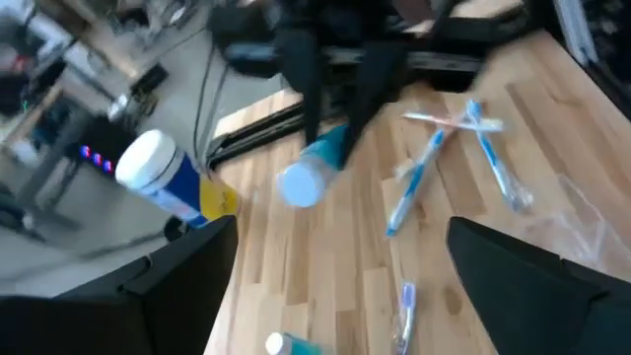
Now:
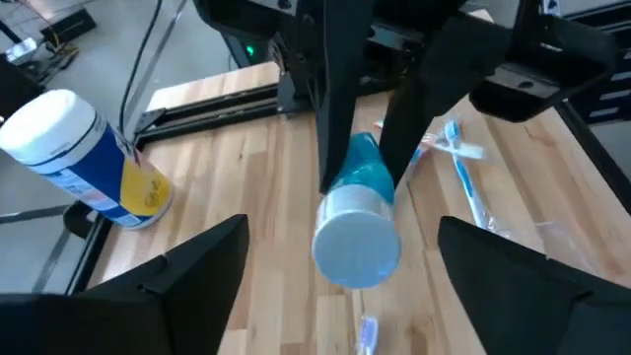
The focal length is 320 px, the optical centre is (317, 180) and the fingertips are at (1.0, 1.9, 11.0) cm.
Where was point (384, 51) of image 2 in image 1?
[352, 64]
